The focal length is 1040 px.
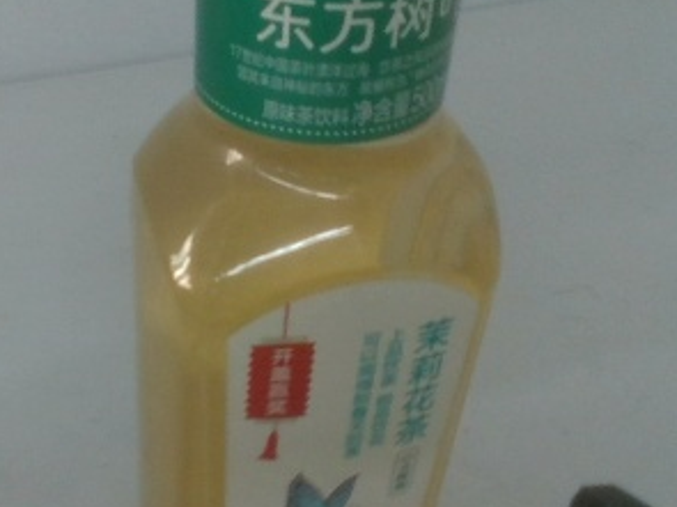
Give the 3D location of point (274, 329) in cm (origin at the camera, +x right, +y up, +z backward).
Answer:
(-1.0, -1.2, -16.9)

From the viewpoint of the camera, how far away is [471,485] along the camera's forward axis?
0.993 feet

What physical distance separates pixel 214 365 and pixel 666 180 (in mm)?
316

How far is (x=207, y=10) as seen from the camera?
0.158m

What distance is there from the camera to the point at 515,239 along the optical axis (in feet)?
1.324

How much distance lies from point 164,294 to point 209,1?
5.0cm

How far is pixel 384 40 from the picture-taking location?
152 mm

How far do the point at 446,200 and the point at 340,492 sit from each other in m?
0.061

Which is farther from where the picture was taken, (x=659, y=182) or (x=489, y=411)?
(x=659, y=182)

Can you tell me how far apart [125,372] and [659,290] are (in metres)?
0.191

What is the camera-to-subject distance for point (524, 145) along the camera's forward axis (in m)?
0.462

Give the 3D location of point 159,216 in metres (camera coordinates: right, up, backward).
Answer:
(-0.030, 0.006, -0.175)

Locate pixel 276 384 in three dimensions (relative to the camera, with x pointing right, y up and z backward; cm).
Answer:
(-1.0, -2.2, -17.7)

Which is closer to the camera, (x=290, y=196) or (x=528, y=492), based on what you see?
(x=290, y=196)

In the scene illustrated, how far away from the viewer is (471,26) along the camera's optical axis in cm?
55.5

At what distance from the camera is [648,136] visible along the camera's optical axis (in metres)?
0.475

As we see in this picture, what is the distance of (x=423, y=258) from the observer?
0.563ft

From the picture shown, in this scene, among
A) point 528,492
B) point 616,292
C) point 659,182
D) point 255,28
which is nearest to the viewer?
point 255,28

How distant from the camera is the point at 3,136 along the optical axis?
0.435 metres

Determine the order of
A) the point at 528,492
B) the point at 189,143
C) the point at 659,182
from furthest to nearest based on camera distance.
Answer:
the point at 659,182, the point at 528,492, the point at 189,143

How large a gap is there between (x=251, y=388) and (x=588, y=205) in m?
0.277

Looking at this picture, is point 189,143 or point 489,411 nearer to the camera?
point 189,143

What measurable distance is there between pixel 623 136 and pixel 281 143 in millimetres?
339
